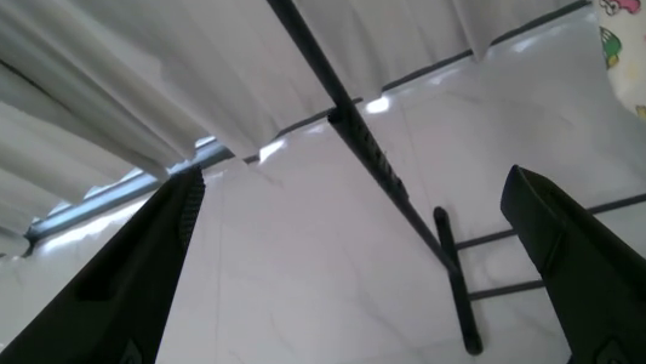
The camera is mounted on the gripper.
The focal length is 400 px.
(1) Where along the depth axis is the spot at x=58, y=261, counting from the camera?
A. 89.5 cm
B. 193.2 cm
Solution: B
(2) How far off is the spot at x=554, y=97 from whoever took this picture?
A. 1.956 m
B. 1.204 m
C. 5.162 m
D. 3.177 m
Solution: B
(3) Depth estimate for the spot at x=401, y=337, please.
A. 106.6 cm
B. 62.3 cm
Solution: A
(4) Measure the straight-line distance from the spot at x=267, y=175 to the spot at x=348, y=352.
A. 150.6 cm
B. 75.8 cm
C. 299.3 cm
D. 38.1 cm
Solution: B
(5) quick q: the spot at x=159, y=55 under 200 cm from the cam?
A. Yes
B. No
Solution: A
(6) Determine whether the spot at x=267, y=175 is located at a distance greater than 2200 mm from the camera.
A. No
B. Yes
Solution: A
